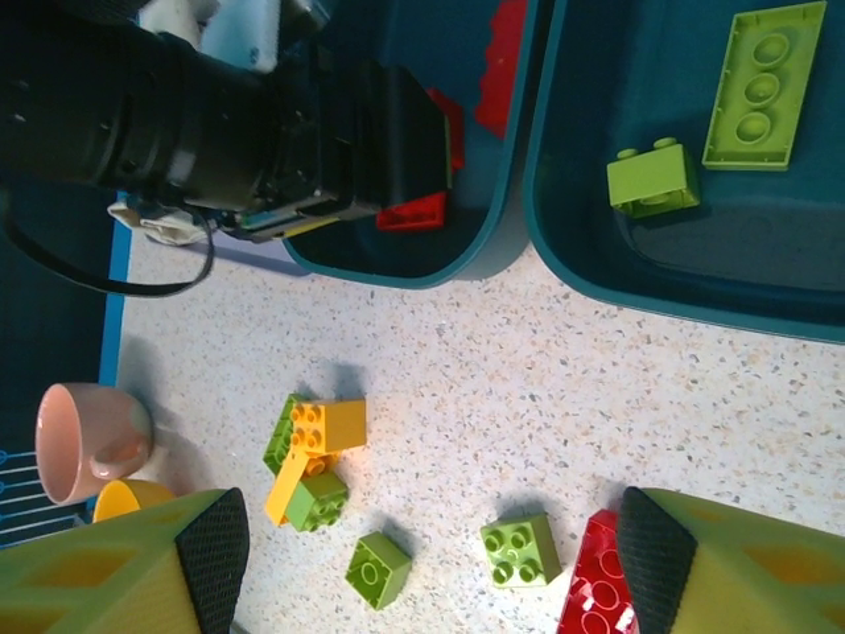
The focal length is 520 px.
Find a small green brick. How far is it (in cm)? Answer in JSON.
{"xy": [520, 548], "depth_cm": 26.1}
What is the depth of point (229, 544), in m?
0.086
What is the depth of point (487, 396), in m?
0.302
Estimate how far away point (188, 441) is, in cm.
50.1
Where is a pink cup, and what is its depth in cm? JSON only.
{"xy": [95, 428], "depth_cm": 48.3}
